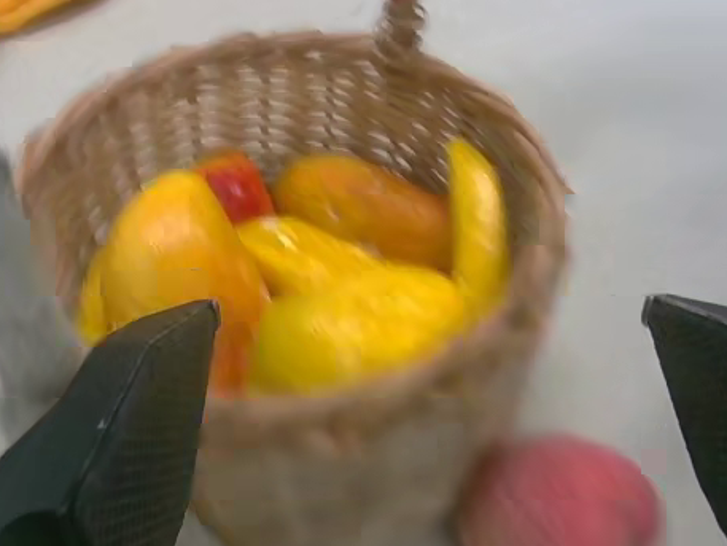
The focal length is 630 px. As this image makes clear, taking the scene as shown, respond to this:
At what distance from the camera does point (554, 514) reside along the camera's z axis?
0.183 meters

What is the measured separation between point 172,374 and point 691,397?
72 mm

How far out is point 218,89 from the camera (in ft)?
0.919

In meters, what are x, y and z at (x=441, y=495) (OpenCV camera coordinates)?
(0.026, 0.075, 0.212)

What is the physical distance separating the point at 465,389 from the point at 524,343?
21mm

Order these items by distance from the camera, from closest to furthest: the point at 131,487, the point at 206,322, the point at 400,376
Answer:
the point at 131,487, the point at 206,322, the point at 400,376

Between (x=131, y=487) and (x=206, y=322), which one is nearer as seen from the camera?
(x=131, y=487)

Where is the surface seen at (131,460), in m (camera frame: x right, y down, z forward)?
(-0.025, 0.020, 0.066)

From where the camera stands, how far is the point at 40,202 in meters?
0.219

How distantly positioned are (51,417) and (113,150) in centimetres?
20.2

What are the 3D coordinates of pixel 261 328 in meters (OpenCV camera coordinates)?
(-0.033, 0.018, 0.207)

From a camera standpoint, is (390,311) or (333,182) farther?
(333,182)

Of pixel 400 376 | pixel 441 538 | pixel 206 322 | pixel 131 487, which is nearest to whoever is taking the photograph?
pixel 131 487

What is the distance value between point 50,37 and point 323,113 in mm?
323

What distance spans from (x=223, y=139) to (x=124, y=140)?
2.10 inches

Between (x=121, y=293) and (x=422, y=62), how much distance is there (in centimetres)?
15.6

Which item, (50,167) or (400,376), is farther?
(50,167)

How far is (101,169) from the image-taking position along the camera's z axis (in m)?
0.240

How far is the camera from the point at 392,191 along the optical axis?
0.293 metres

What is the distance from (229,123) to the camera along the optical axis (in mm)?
291

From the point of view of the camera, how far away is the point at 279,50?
0.279 m

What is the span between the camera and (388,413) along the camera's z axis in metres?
0.165

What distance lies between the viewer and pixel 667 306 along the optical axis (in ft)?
0.312
